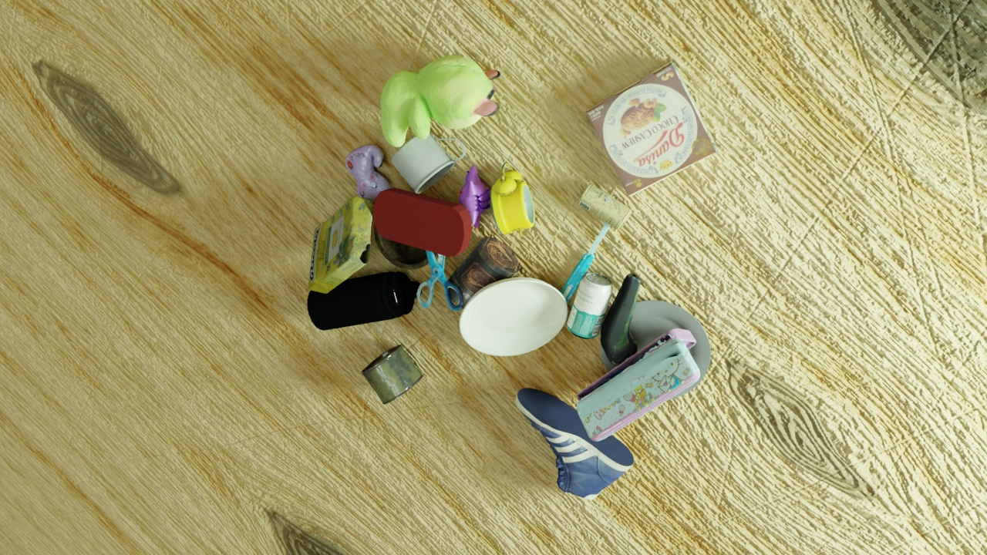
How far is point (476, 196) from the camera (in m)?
1.118
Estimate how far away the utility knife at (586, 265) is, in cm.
115.8
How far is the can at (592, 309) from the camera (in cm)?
115.9
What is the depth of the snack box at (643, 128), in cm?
104.5
